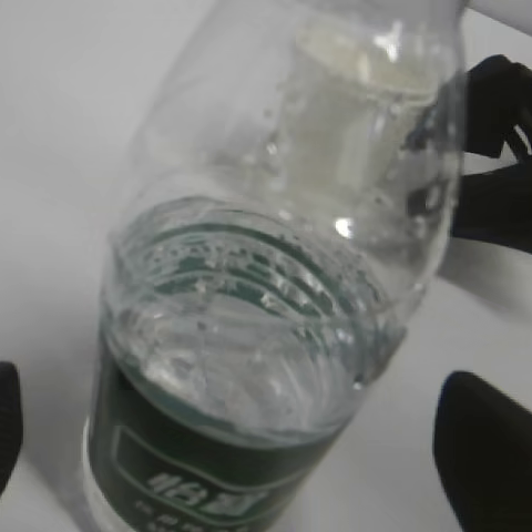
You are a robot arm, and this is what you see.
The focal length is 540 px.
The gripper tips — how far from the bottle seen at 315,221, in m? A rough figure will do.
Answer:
About 0.16 meters
